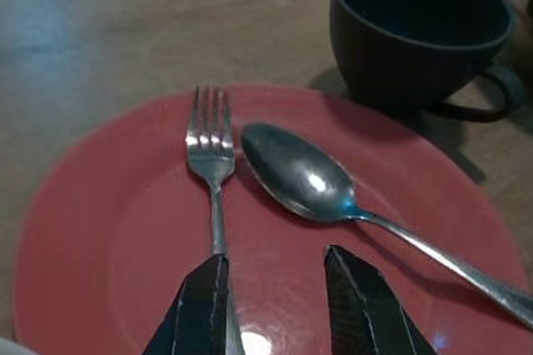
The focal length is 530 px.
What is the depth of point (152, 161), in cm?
26.6
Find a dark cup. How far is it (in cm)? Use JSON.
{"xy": [391, 64], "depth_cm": 26.4}
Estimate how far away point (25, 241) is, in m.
0.224
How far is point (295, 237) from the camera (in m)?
0.248
